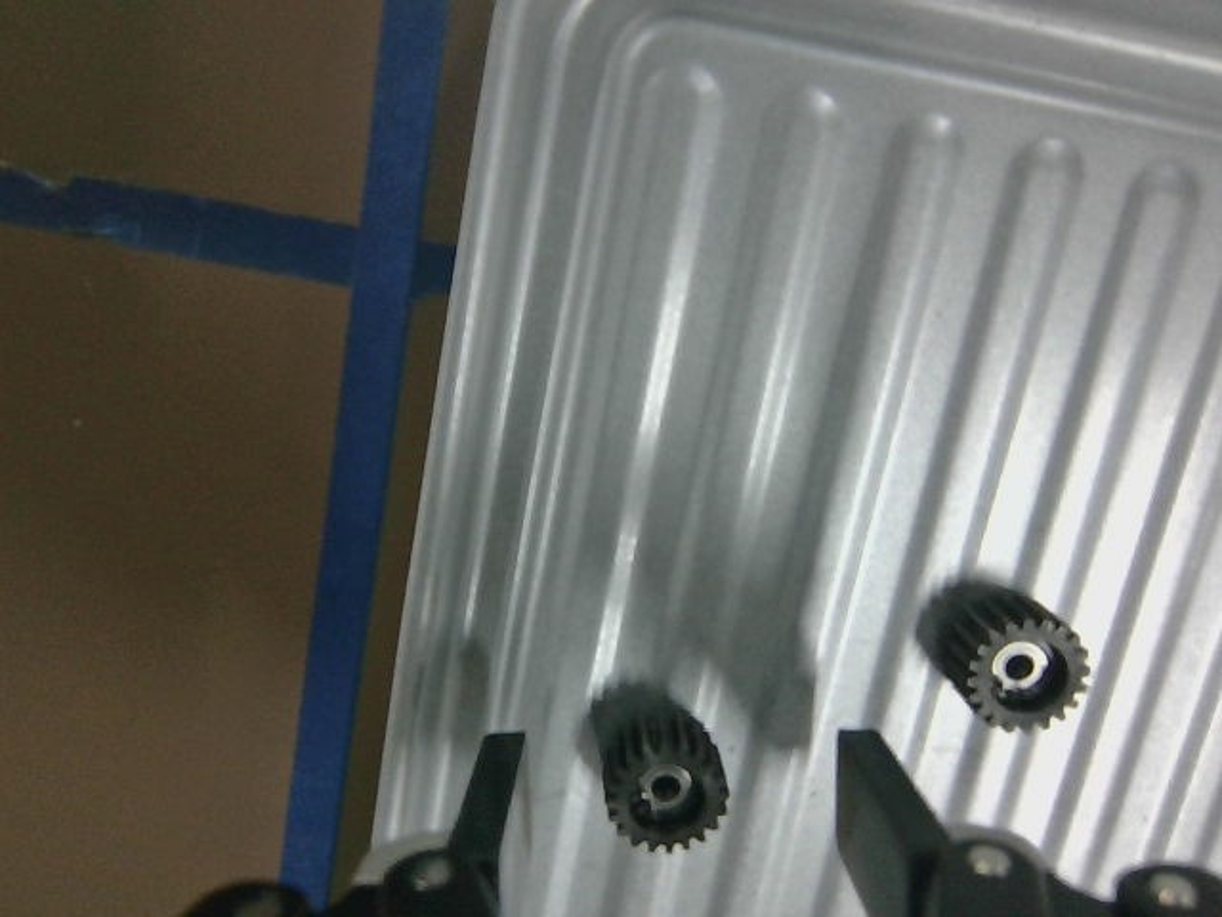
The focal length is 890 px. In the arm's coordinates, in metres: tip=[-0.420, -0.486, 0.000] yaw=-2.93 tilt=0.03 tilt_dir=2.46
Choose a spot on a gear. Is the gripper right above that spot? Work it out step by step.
Gear: pixel (1007, 654)
Where the gripper would land: (680, 778)
Offset right in the picture ≈ 0.055 m
Offset up in the picture ≈ 0.024 m
Picture right, in the arm's axes = (cos(yaw), sin(yaw)) = (cos(-2.93), sin(-2.93)) = (-0.978, -0.210)
Picture up, in the arm's axes = (-sin(yaw), cos(yaw)) = (0.210, -0.978)
Move = offset right × picture right + offset up × picture up = 0.055 × (-0.978, -0.210) + 0.024 × (0.210, -0.978) = (-0.049, -0.035) m
Target = tip + move = (-0.420, -0.486) + (-0.049, -0.035) = (-0.469, -0.521) m
Distance to move = √((-0.049)² + (-0.035)²) = 0.060 m
Lined up (within 0.02 m)? 0.060 ≥ 0.02, so no
